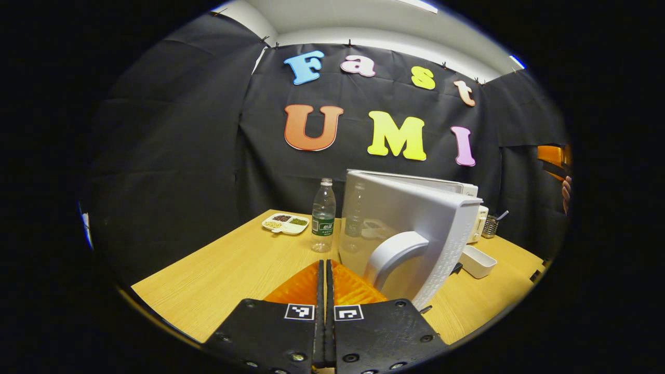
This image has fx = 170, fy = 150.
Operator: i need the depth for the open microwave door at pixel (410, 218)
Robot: Looks like 5.4 inches.
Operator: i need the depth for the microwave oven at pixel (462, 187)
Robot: Looks like 14.1 inches.
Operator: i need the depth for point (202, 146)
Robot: Looks like 22.5 inches.
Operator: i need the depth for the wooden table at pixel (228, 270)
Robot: Looks like 10.4 inches.
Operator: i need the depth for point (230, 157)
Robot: Looks like 28.8 inches.
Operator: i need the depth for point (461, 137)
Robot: Looks like 29.7 inches.
